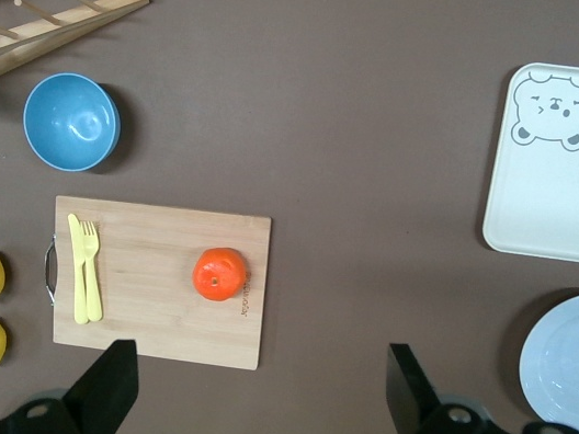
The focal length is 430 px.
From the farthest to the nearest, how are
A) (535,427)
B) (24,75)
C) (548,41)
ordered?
(24,75) → (548,41) → (535,427)

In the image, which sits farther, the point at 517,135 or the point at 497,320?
the point at 497,320

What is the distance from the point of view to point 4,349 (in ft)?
2.252

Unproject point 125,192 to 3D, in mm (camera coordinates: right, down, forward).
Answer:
(-249, -38, 645)

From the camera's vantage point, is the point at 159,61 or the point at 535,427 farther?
the point at 159,61

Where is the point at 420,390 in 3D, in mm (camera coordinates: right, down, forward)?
(37, 48, 119)

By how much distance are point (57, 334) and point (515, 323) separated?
71.0 cm

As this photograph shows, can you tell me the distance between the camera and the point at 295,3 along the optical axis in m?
0.588

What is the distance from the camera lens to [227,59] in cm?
60.6

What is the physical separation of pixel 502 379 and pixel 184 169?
1.892ft

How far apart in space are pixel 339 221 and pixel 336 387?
261 mm

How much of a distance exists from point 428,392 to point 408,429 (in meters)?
0.014

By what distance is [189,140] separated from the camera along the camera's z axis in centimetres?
62.7

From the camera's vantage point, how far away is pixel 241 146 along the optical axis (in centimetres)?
62.3

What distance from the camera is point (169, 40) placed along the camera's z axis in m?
0.608

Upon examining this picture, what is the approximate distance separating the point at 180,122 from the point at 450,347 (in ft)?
1.730

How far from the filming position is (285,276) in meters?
0.647

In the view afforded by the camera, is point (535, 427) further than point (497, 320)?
No

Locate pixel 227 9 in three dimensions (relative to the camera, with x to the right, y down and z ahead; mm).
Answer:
(-88, -296, 596)

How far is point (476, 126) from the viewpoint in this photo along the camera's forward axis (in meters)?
0.595

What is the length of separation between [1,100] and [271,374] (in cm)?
59.2

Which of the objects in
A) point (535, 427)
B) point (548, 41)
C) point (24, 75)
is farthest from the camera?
point (24, 75)

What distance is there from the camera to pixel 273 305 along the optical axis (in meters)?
0.655
